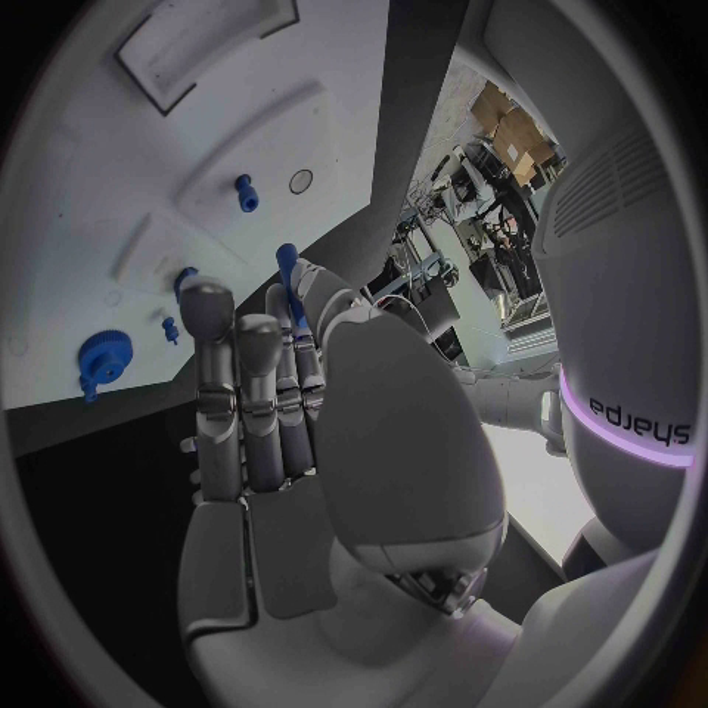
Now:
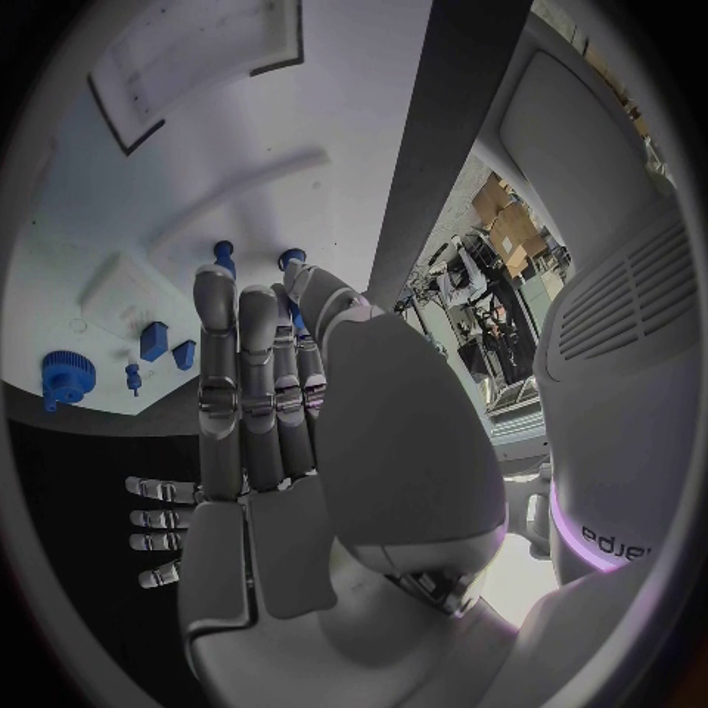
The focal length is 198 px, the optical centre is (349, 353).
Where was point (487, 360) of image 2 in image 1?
[500, 275]
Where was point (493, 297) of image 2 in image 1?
[502, 208]
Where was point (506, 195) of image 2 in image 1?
[507, 101]
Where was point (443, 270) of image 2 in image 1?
[447, 184]
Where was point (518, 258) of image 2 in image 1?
[525, 166]
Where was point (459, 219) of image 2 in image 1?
[459, 128]
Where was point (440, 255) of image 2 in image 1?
[442, 169]
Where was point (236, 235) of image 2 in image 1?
[253, 167]
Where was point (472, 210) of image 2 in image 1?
[472, 118]
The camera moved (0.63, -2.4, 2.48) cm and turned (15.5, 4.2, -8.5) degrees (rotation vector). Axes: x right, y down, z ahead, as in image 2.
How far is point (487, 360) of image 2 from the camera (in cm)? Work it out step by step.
Match in image 1: (500, 275)
Lens distortion: too large to triangulate
Estimated depth ~ 253.9 cm
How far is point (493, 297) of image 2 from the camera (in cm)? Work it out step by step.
Match in image 1: (502, 208)
Lens distortion: too large to triangulate
Estimated depth ~ 221.5 cm
